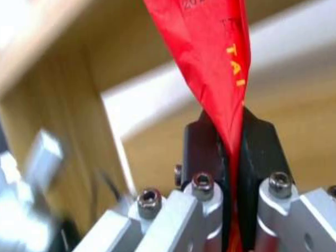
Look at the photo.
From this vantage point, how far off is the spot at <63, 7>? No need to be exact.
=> Approx. 0.51 metres
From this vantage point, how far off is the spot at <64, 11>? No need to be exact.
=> Approx. 0.52 metres
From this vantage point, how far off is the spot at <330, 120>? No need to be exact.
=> Approx. 0.27 metres
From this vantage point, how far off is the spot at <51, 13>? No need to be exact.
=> Approx. 0.55 metres
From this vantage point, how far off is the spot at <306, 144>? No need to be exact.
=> Approx. 0.30 metres
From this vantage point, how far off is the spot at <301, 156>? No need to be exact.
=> Approx. 0.31 metres
